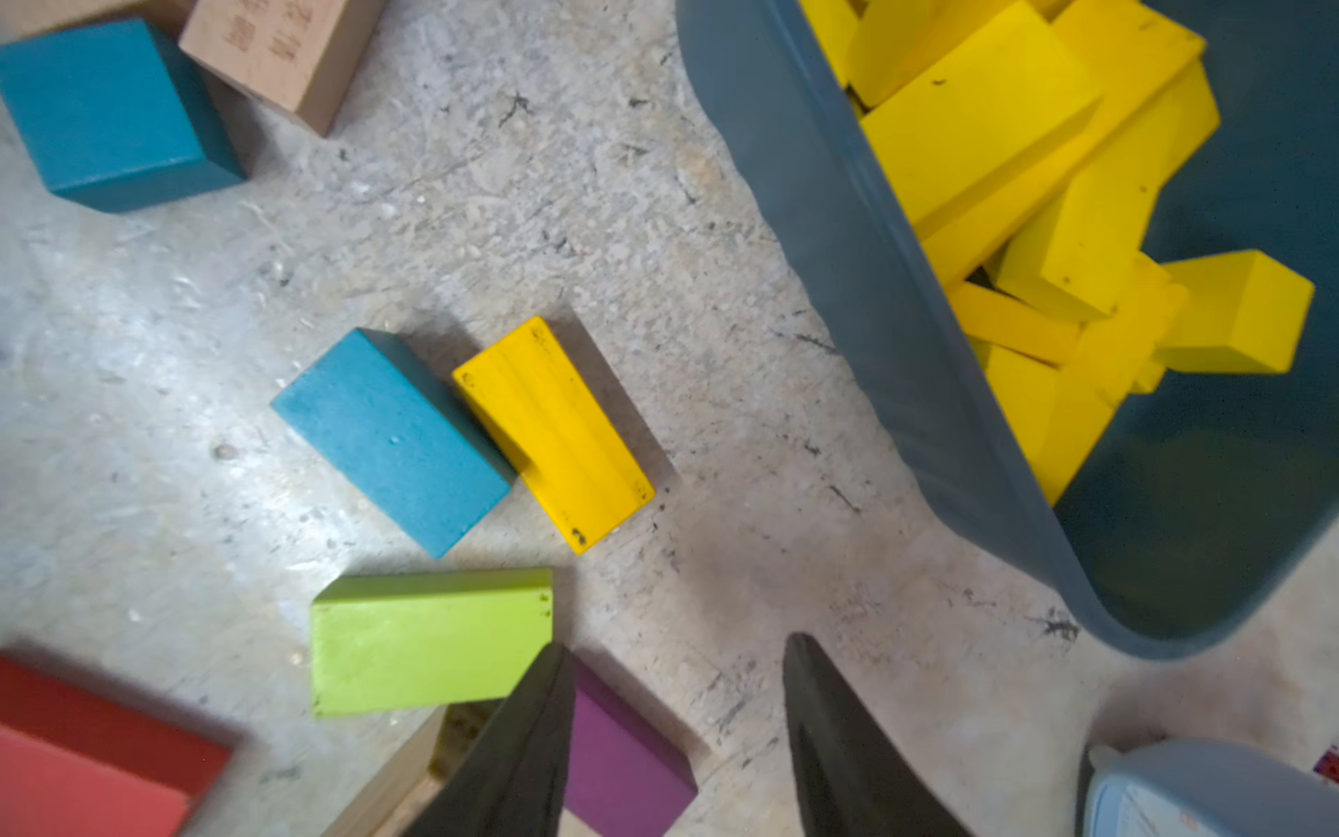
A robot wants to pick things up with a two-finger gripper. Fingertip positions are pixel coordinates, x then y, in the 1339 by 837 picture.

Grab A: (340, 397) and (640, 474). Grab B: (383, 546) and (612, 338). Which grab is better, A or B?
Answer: B

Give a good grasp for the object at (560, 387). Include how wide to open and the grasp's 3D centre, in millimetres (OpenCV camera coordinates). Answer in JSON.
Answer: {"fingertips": [[391, 541], [605, 342]], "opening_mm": 79, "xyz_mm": [-49, 7, 135]}

